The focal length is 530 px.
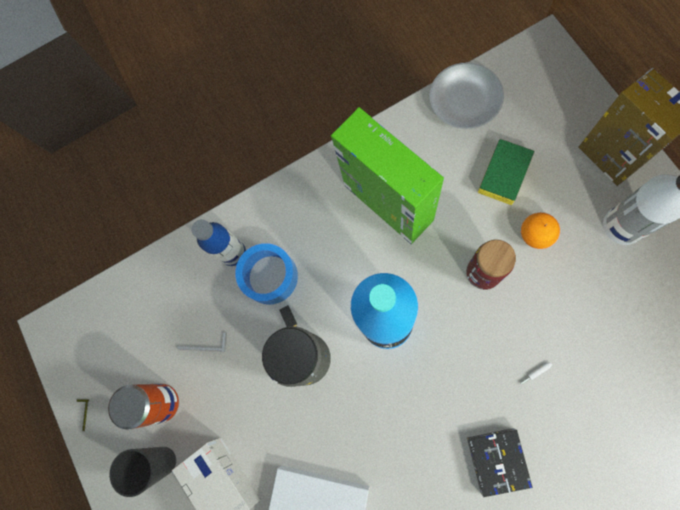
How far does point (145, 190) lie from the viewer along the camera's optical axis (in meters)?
1.756

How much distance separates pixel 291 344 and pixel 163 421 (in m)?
0.291

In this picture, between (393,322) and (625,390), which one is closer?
(393,322)

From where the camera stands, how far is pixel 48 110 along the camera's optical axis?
1.643m

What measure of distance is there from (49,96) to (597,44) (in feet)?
4.895

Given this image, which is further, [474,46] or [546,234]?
[474,46]

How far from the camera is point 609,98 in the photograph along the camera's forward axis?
962 millimetres

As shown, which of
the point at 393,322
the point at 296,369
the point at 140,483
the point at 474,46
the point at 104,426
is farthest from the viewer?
the point at 474,46

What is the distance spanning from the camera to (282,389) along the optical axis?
90.6 cm

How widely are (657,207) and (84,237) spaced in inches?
64.05

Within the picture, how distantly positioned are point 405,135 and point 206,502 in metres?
0.707

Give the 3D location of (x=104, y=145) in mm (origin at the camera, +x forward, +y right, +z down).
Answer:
(1810, -806, -373)

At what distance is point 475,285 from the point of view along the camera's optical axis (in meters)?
0.892

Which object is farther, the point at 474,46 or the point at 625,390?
the point at 474,46

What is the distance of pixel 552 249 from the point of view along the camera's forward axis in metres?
0.912

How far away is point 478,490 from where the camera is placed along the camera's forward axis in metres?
0.840

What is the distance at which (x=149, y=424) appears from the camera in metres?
0.840

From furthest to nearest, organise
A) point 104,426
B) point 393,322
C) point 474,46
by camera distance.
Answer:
1. point 474,46
2. point 104,426
3. point 393,322

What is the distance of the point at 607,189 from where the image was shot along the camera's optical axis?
0.925m

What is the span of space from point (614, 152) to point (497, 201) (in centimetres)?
19.9

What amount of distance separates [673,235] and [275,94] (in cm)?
128.7

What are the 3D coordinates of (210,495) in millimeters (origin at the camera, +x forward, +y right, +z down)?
(812, -199, 368)

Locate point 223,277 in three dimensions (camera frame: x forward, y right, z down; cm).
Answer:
(96.2, -21.2, 4.1)
